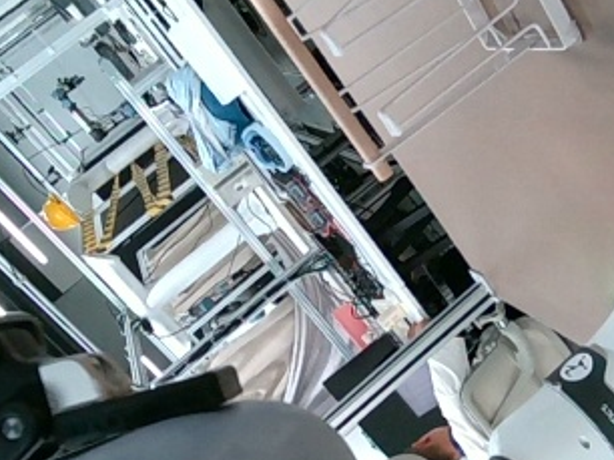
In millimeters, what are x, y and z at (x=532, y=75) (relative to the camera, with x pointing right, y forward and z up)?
(212, 719, 145)

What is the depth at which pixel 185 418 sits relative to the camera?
0.170 m

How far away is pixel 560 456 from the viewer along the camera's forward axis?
721 mm

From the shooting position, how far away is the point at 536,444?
73.2 centimetres

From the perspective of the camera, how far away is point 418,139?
3.996 feet

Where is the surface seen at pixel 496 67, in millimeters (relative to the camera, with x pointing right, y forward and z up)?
(186, 757, 159)

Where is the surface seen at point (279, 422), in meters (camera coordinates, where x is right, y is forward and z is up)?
(-0.006, 0.167, -0.042)

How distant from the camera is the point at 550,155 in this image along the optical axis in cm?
80.6

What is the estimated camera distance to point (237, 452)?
0.471ft

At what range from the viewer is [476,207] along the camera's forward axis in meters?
1.191

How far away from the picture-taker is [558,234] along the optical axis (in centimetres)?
94.5

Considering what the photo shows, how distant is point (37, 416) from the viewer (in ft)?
0.718
